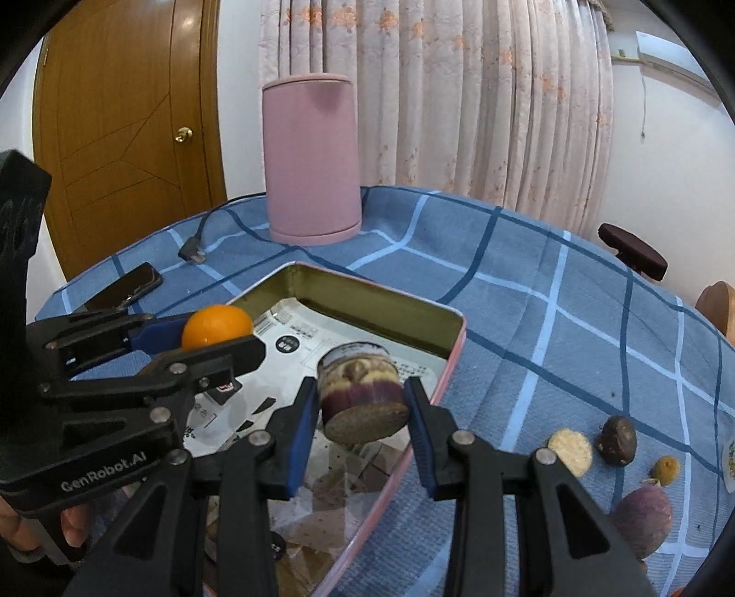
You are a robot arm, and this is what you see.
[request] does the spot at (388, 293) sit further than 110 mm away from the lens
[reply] Yes.
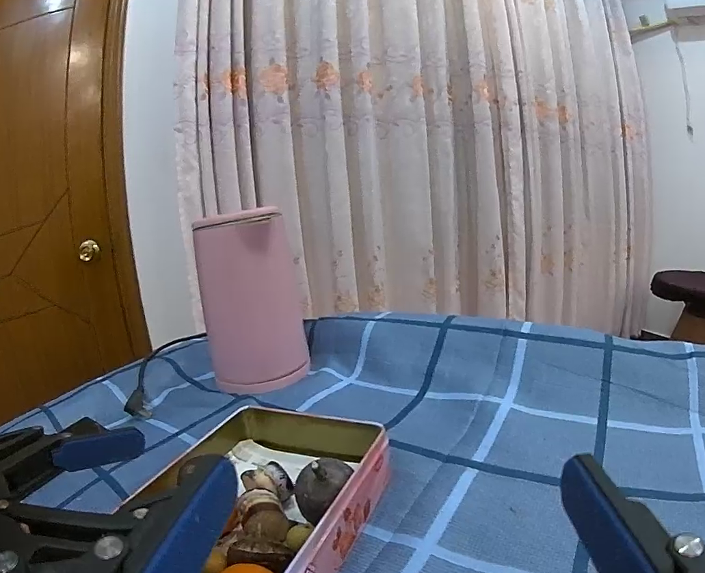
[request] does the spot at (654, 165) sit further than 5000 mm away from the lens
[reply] No.
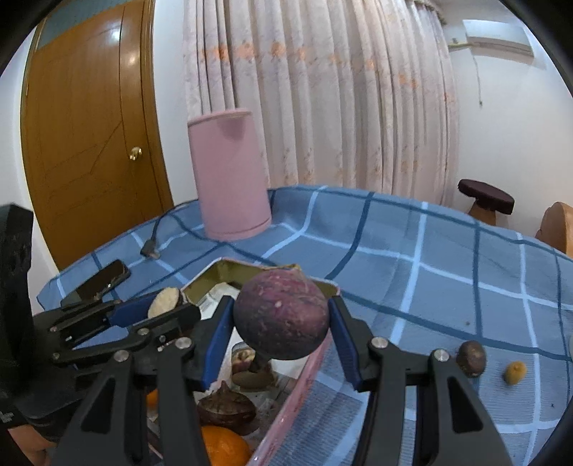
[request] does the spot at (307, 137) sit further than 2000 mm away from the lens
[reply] No.
